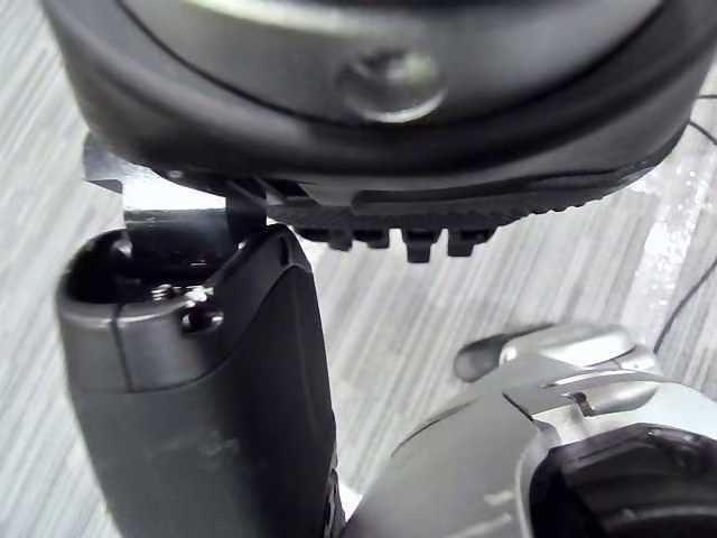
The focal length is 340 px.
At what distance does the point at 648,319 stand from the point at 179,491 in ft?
2.313

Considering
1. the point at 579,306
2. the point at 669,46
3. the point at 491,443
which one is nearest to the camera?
the point at 669,46

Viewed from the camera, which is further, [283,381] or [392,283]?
[392,283]

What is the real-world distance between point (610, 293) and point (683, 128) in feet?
2.021

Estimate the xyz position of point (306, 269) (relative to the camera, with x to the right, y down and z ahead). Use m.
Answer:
(-0.014, -0.001, 0.077)

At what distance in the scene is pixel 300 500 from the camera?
6.6cm

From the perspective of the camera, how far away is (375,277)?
2.012 ft

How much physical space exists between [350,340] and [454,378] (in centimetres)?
19.2

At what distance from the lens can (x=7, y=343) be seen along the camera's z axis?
70.5cm

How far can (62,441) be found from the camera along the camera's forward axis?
2.183ft

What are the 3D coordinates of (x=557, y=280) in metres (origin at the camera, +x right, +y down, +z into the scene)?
(0.329, 0.010, 0.579)

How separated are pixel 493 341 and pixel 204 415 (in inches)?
22.85

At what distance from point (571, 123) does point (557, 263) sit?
23.97 inches

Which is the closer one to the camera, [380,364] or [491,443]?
[491,443]

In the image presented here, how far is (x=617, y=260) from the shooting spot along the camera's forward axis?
1.879 ft

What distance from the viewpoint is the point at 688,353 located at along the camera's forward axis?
1.776 feet

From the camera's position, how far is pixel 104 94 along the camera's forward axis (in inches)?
1.84

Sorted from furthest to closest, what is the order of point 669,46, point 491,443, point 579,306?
point 579,306, point 491,443, point 669,46

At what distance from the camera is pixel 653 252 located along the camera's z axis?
568 mm

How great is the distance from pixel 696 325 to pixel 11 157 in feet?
4.737

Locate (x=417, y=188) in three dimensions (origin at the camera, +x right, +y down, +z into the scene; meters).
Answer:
(0.009, -0.016, 0.061)

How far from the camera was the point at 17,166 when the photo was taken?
766 millimetres
